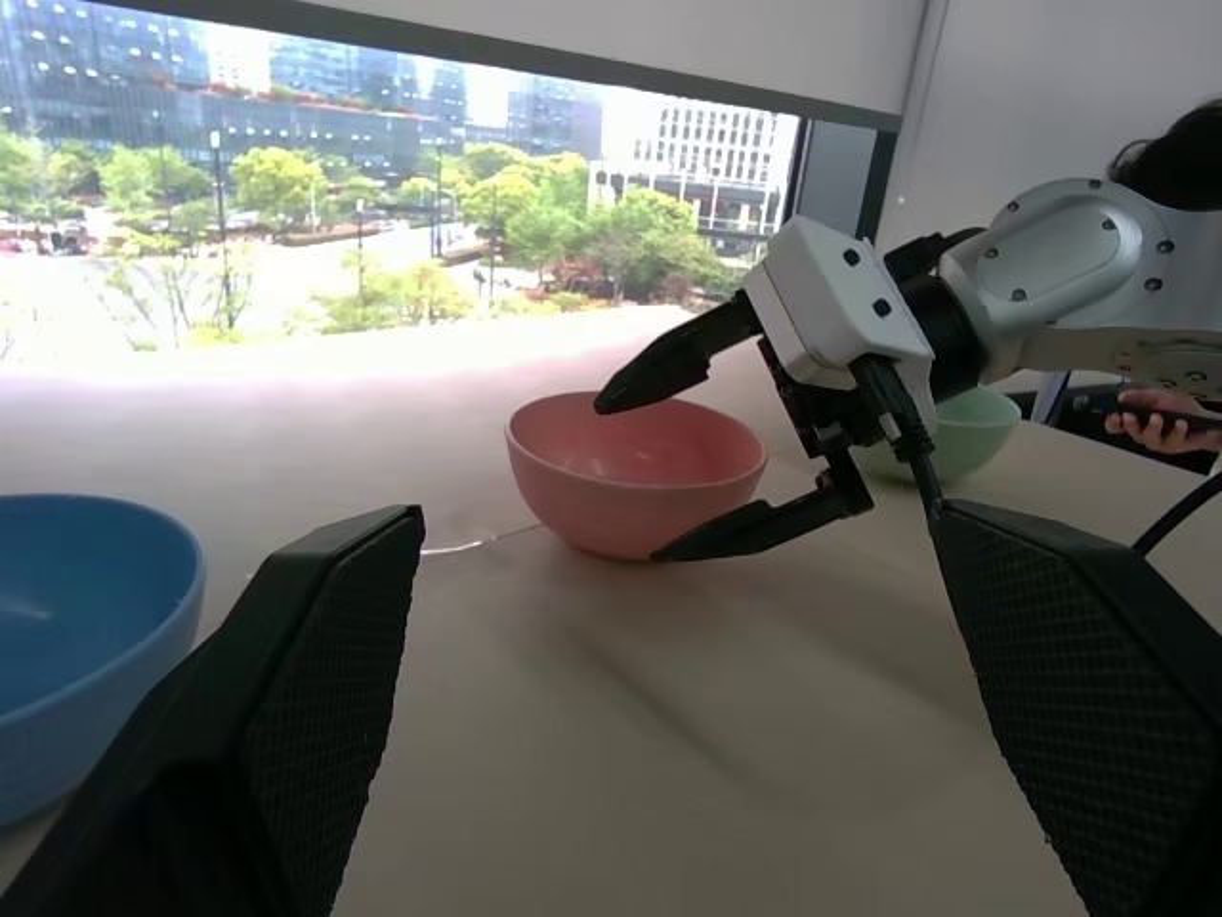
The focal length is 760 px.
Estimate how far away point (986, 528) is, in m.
0.088
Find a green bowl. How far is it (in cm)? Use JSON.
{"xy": [978, 421], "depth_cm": 50.7}
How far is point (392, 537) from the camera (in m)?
0.089
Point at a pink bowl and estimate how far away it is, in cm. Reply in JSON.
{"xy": [694, 453], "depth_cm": 40.8}
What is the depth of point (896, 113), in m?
1.175
